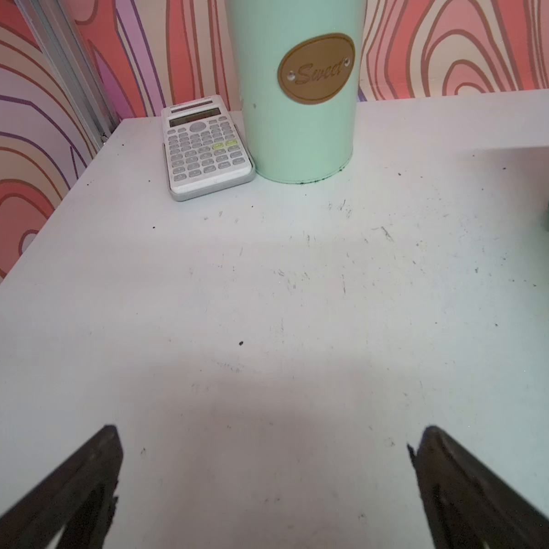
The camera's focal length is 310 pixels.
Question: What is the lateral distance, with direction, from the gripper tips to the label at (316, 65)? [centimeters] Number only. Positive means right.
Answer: +3.4

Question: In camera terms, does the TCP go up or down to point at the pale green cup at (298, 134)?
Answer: up

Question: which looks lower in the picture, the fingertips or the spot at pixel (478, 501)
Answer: The spot at pixel (478, 501).

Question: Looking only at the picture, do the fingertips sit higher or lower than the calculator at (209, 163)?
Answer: Lower.

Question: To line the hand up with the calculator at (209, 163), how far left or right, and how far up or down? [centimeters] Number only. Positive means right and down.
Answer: -5.5, -4.1

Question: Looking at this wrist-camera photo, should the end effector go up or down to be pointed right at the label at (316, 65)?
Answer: up

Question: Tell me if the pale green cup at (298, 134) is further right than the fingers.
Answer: Yep.

